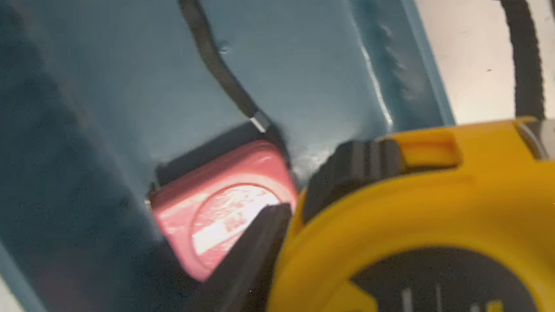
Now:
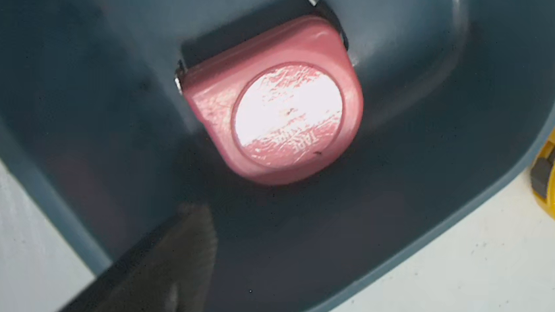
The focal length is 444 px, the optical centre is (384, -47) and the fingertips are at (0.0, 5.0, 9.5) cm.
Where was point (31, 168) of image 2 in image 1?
[25, 287]
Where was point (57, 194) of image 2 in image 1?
[43, 308]
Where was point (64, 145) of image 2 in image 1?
[52, 264]
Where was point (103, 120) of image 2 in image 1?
[85, 238]
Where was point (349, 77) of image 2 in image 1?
[289, 192]
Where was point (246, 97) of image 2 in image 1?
[202, 213]
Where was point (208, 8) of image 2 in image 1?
[179, 136]
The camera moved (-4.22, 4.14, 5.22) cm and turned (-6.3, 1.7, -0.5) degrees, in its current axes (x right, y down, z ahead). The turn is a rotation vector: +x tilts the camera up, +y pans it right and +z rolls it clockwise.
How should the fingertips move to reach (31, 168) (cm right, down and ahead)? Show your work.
Same point in image 1: (25, 287)
Lens distortion: small, but non-square pixels can throw off triangulation
Estimated depth ≈ 11.4 cm
Right of the camera ≈ -9.2 cm
Down from the camera ≈ 5.2 cm
Offset = (right, down, depth) - fingertips = (-9.2, 5.2, 11.4) - (0.0, 5.0, 9.5) = (-9.2, 0.2, 1.9) cm
If I closed now, would that point be between the fingertips? no
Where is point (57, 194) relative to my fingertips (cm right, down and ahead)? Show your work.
Same point in image 1: (43, 308)
Lens distortion: small, but non-square pixels can throw off triangulation
Estimated depth ≈ 11.8 cm
Right of the camera ≈ -8.8 cm
Down from the camera ≈ 6.0 cm
Offset = (right, down, depth) - fingertips = (-8.8, 6.0, 11.8) - (0.0, 5.0, 9.5) = (-8.8, 1.0, 2.3) cm
If I closed now, would that point be between the fingertips? no
